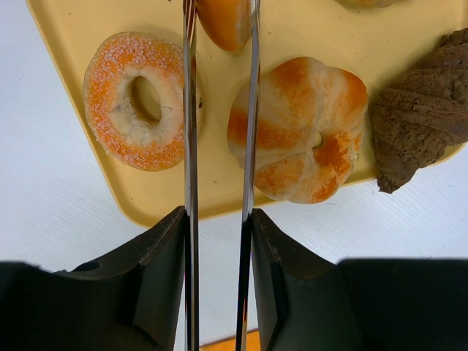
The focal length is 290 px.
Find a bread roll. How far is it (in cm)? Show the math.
Position in the image: (223, 20)
Edges: (202, 25), (251, 25)
Span in pixels = 251 - 202 = 49 px
True span: about 3.0 cm
Depth = focal length * true span / span in pixels = 290 * 3.0 / 49 = 17.8 cm
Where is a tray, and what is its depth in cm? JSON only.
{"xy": [307, 33], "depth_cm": 20.8}
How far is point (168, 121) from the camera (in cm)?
20.0
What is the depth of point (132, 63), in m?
0.18
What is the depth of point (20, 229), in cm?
26.7
